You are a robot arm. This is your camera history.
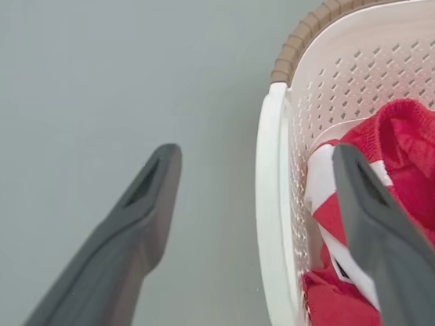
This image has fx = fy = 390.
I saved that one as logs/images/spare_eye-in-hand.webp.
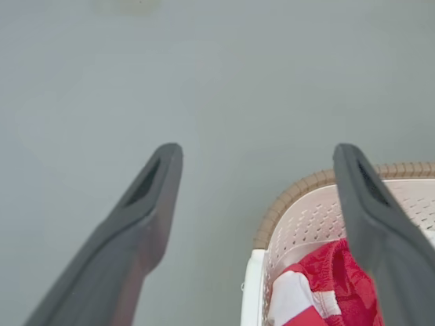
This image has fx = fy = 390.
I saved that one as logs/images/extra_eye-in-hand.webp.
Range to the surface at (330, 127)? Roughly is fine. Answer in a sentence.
The range from the camera to the surface at (330, 127) is 434 mm.
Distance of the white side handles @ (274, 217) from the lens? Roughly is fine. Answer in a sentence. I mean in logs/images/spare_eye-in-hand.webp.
The camera's distance to the white side handles @ (274, 217) comes out to 161 mm.
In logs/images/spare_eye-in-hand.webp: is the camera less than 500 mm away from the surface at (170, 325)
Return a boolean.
true
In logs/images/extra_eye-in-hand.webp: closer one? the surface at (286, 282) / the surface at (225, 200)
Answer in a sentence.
When the surface at (286, 282) and the surface at (225, 200) are compared by distance to the camera, the closer is the surface at (286, 282).
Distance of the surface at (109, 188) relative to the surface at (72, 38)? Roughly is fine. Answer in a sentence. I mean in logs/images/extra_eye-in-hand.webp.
From the surface at (72, 38) to the surface at (109, 188) it is 211 mm.
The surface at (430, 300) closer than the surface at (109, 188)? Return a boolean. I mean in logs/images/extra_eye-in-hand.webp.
true
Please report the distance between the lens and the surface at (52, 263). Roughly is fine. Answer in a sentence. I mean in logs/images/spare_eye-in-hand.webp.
The z-distance from the camera to the surface at (52, 263) is 330 mm.
